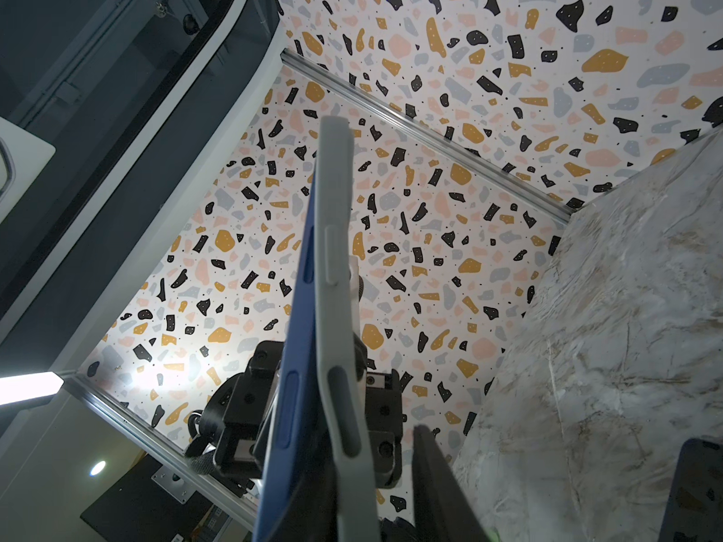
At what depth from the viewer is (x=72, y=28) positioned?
1.722m

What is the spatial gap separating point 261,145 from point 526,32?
0.729m

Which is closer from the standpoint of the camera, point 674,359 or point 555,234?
point 674,359

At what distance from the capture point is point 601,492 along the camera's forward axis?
31.4 cm

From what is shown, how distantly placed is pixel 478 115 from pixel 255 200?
0.647 metres

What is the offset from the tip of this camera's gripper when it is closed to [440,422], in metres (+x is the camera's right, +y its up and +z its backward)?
(0.197, -0.310, -0.670)

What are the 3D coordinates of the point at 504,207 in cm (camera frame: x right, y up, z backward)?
(40.6, 17.0, -83.9)

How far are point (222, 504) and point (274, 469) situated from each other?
879 millimetres

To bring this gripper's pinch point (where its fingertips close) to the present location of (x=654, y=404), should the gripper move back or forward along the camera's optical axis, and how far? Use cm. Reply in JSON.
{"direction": "forward", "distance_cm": 21.1}

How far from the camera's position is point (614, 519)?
0.287 metres

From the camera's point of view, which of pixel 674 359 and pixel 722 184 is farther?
pixel 722 184

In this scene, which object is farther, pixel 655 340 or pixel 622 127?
pixel 622 127

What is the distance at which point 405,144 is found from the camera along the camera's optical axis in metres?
0.890

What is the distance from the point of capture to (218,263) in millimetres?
895

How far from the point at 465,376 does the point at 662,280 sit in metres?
0.486

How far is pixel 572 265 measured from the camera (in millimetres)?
622

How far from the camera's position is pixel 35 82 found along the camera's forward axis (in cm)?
167.2

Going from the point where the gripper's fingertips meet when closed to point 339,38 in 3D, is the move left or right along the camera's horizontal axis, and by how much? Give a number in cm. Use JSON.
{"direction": "left", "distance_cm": 6.1}

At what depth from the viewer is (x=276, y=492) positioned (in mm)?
74

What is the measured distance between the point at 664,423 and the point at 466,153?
2.346 ft

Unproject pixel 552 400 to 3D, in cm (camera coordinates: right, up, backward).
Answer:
(30.1, -19.0, -46.3)

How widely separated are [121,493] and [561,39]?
1327 millimetres

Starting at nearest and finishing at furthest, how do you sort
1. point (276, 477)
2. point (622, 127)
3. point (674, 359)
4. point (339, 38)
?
point (276, 477)
point (674, 359)
point (622, 127)
point (339, 38)

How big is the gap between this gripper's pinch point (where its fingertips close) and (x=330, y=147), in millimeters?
89

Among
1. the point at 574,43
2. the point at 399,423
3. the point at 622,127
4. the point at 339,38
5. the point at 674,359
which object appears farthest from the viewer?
the point at 339,38

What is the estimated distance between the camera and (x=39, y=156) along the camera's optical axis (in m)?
1.539

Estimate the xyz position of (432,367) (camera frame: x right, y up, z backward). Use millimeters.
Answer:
(188, -237, -791)
